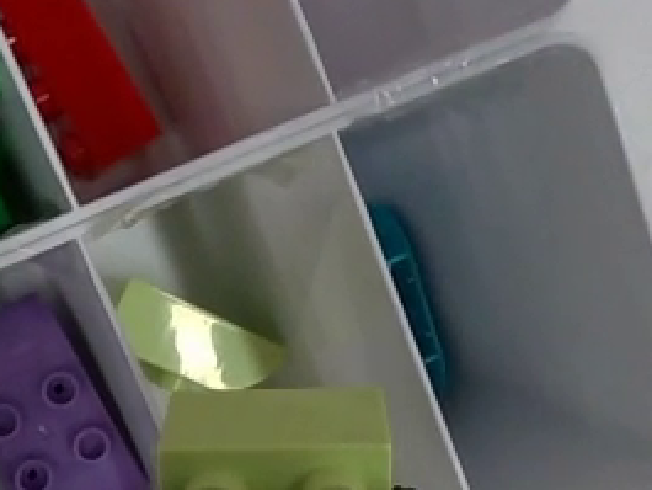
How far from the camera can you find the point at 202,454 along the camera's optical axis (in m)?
0.129

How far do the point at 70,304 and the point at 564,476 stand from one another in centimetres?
12.9

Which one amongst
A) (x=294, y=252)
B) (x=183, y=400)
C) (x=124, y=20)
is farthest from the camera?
(x=124, y=20)

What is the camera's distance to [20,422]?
23.3cm

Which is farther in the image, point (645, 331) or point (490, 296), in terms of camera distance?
point (490, 296)

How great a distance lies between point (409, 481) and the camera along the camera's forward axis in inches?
8.72

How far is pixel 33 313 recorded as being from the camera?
0.805 ft

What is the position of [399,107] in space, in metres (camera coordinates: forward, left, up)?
(0.193, -0.014, 0.026)

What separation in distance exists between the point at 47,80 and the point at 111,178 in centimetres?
3.2

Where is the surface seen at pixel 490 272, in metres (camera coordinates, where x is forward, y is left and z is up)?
(0.249, -0.042, -0.007)

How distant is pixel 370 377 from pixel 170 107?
0.109m

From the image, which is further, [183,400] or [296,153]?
[296,153]

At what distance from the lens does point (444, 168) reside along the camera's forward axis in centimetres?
24.9

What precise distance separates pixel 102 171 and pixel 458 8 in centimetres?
10.3

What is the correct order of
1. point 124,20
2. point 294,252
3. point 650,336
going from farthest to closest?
point 124,20 → point 294,252 → point 650,336

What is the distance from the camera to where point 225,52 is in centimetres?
23.2

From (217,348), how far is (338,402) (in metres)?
0.123

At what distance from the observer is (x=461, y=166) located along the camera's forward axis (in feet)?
0.793

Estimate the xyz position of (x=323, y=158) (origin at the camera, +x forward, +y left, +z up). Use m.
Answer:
(0.199, 0.001, 0.017)

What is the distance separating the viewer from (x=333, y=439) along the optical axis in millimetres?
131

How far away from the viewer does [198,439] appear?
0.132 meters

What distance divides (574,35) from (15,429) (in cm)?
15.4

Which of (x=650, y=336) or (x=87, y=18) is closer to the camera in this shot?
(x=650, y=336)
